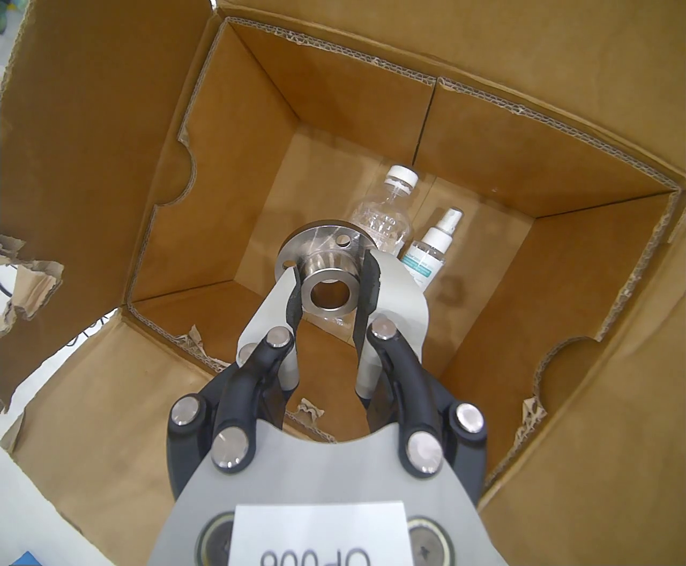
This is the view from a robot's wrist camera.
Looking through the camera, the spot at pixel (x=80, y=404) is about 0.159 metres away.
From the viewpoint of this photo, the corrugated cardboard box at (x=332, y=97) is 0.205 metres away.
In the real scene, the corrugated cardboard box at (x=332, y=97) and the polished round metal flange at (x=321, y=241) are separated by 0.147 metres, point to point.
